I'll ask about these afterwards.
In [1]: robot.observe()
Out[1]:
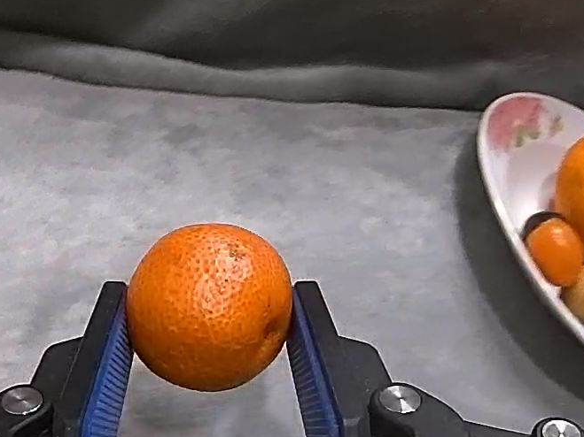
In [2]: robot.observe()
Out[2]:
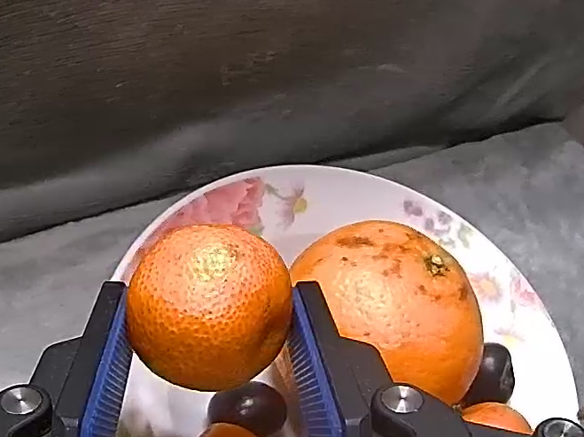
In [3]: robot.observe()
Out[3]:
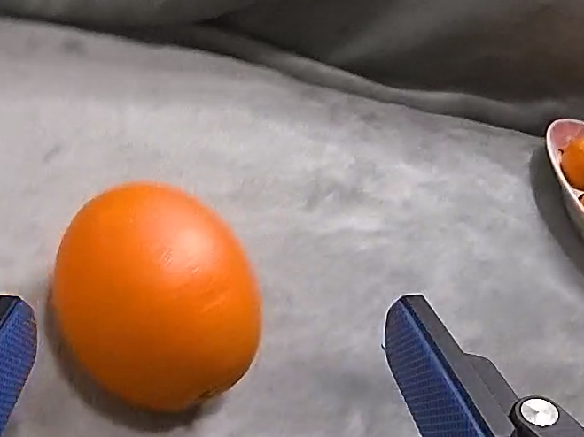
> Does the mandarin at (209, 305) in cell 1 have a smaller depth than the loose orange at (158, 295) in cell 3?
Yep.
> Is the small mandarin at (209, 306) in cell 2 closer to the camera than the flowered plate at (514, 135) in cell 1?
Yep.
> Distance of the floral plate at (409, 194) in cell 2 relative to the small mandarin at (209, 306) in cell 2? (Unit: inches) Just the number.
5.9
